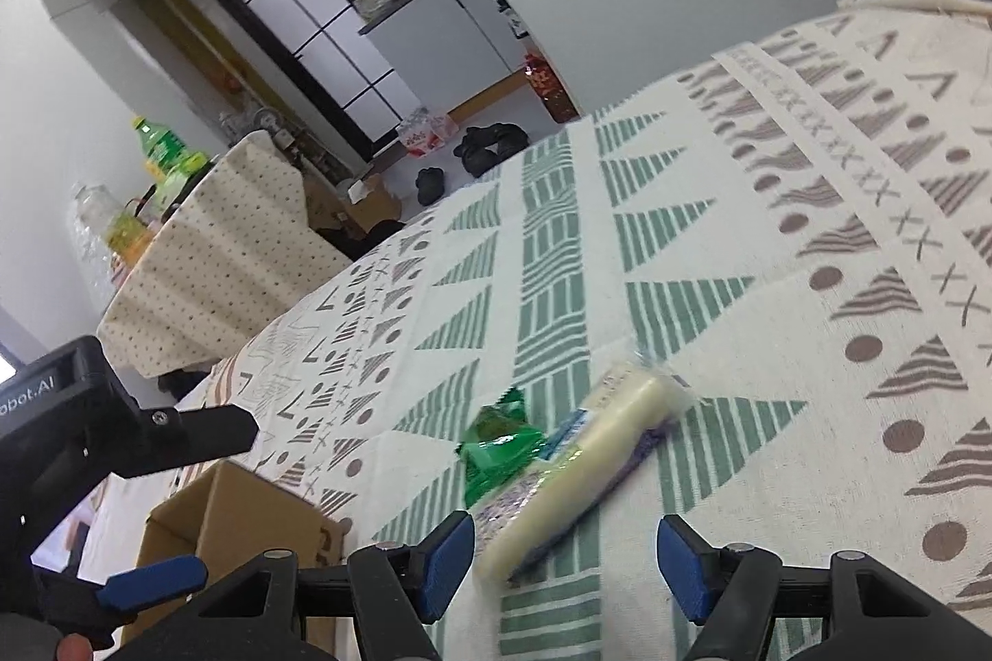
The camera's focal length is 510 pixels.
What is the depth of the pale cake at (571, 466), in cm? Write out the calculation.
True size ~ 11.3 cm
Edge pixels: (479, 560), (668, 370)
Size in the image = sqrt((668 - 479)**2 + (560 - 370)**2) = 268 px
Depth = focal length * true size / size in the image = 510 * 11.3 / 268 = 21.5 cm
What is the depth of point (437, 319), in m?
0.407
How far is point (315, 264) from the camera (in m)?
0.886
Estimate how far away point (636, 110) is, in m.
0.429
